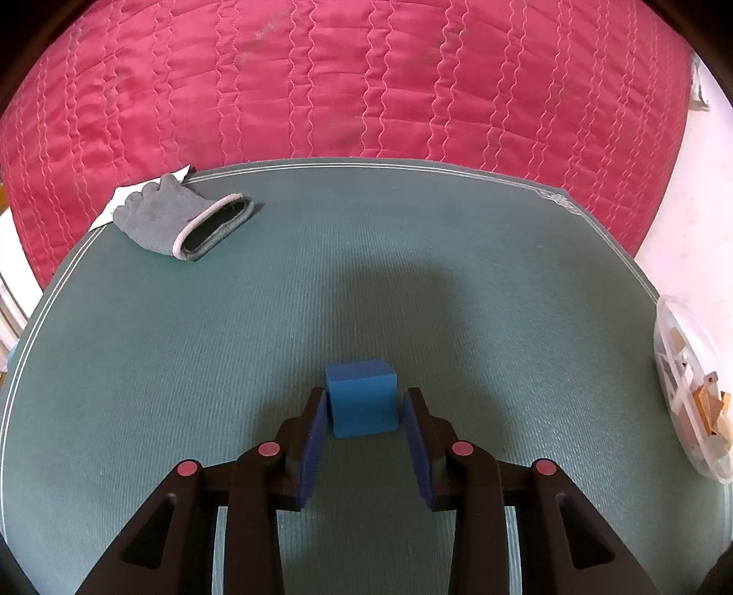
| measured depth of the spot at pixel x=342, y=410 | 0.115 m |
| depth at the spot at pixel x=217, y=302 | 0.158 m |
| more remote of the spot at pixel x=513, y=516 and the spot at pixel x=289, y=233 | The spot at pixel x=289, y=233 |
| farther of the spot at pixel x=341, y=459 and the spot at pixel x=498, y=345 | The spot at pixel x=498, y=345 |
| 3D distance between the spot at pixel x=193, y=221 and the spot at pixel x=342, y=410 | 0.166 m |
